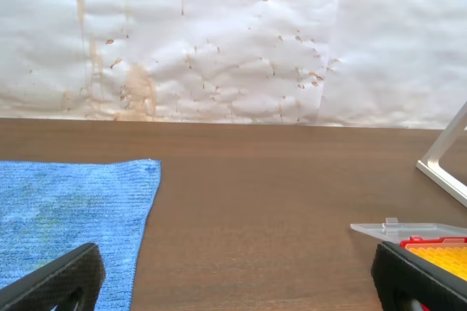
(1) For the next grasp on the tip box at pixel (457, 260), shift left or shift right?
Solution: Right.
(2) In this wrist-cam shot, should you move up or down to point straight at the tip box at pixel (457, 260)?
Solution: Down.
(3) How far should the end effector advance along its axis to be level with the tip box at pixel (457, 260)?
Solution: 14.5 cm.
